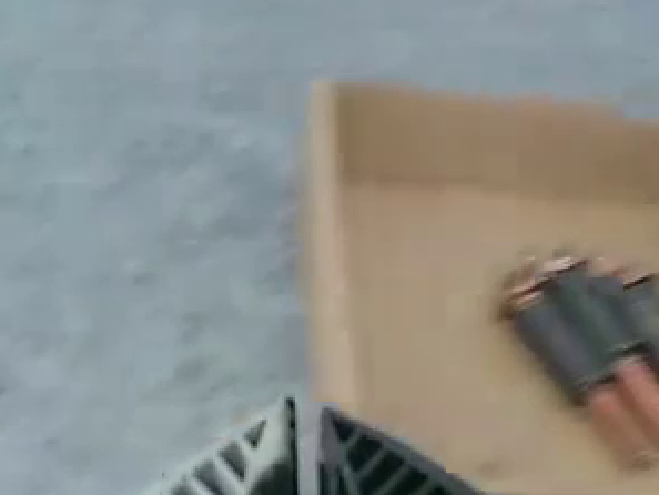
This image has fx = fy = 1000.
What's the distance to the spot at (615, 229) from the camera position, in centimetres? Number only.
38.4
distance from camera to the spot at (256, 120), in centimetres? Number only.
39.9
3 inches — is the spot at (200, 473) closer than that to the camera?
no
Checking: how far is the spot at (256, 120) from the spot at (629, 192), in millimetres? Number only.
148
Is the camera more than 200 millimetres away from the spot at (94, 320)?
yes
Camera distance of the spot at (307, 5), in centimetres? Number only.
46.5
